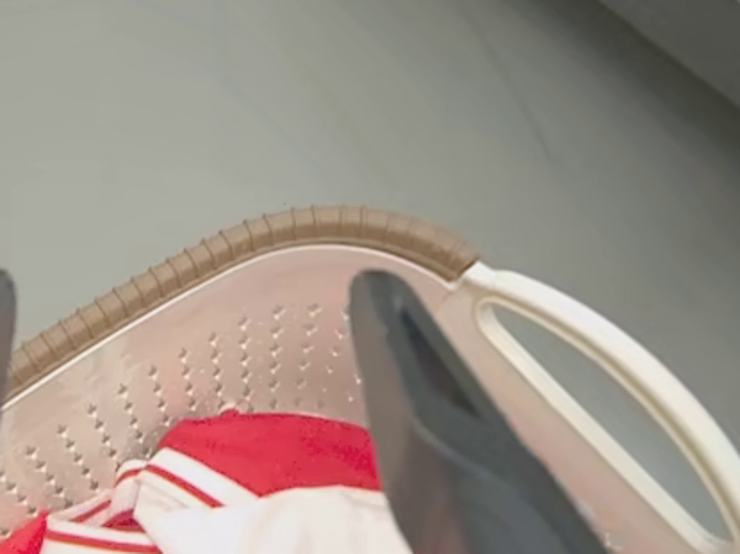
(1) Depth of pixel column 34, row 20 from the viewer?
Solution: 0.50 meters
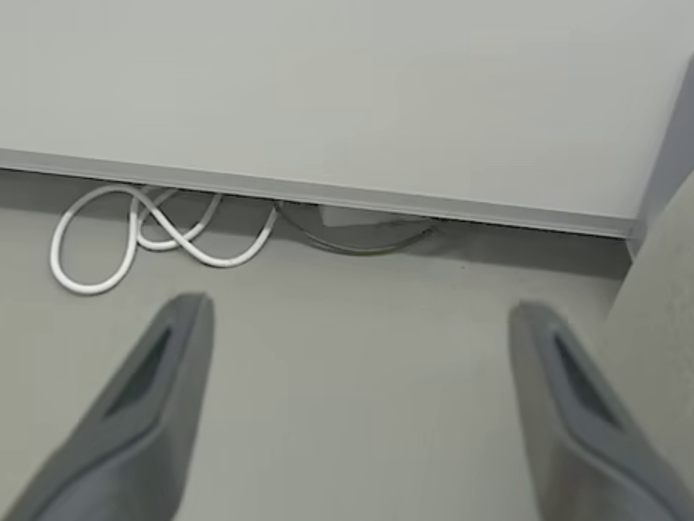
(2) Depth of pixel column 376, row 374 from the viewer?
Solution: 0.60 meters
